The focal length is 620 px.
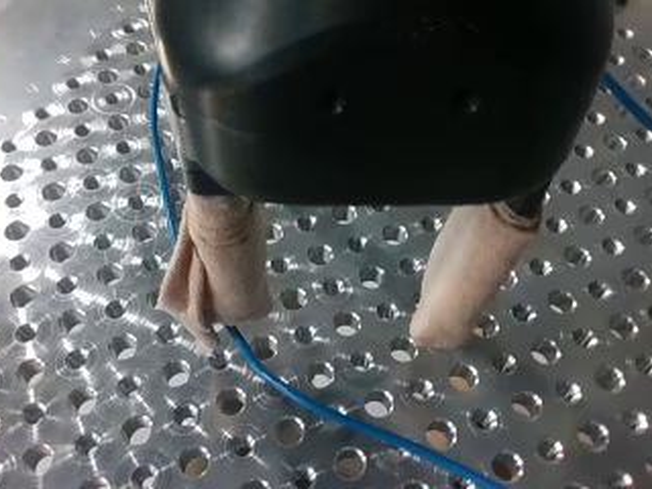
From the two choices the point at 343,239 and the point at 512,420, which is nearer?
the point at 512,420

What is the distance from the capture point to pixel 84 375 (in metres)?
0.190

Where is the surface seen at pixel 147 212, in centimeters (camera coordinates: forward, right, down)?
(22.6, -6.5, -1.2)

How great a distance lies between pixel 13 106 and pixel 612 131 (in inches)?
9.58

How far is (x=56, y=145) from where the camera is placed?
244mm

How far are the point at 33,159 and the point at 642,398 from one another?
0.754 feet

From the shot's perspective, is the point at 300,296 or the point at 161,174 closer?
the point at 300,296

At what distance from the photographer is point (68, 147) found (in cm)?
24.3

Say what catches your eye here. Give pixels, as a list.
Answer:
- cable [302,396]

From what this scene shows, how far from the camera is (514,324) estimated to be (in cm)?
20.3

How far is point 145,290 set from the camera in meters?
0.208

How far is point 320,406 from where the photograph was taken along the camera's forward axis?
18.5 centimetres

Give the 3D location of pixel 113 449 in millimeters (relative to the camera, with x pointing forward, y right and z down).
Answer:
(178, -62, 60)

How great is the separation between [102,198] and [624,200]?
0.194m

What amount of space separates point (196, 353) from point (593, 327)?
0.423 ft

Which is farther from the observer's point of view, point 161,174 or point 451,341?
point 161,174

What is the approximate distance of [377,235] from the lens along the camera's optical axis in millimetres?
222

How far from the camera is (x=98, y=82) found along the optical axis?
26.4 cm
